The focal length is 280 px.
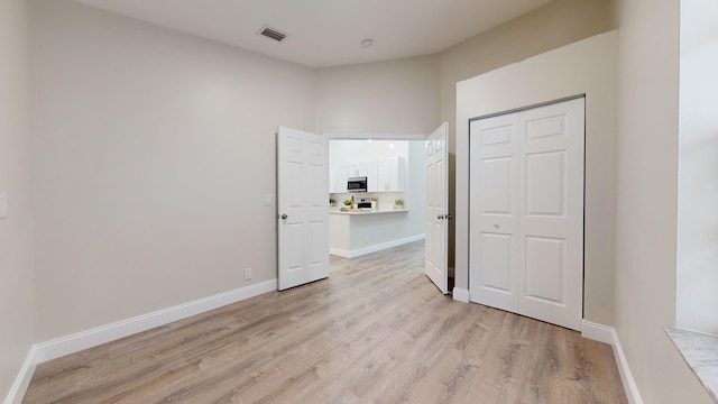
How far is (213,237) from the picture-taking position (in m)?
3.04

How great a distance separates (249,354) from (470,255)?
232 centimetres

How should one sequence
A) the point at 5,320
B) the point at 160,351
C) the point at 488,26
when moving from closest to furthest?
the point at 5,320 < the point at 160,351 < the point at 488,26

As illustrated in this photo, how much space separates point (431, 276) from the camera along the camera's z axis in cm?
385

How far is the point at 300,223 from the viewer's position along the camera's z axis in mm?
3723

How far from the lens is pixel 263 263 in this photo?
136 inches

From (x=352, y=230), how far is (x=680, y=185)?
476cm

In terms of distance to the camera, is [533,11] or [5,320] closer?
[5,320]

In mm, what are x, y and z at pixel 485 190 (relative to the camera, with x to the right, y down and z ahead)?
(1318, -123, 2926)

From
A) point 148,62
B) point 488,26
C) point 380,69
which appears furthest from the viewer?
point 380,69

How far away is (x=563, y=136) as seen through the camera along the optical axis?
2430 millimetres

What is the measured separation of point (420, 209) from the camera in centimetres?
763

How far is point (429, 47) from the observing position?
11.9 ft

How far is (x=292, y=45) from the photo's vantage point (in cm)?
332

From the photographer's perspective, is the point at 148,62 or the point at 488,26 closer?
the point at 148,62

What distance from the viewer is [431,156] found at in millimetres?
3797

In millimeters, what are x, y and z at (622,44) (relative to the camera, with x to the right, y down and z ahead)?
(1852, -1110, 1973)

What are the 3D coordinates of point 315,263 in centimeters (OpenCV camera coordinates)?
(-60, 85, 390)

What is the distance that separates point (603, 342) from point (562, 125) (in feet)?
5.87

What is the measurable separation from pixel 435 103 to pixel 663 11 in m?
2.75

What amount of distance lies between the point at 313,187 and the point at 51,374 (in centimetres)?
280

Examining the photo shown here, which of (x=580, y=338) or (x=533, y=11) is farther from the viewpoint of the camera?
(x=533, y=11)

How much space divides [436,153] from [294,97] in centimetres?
203
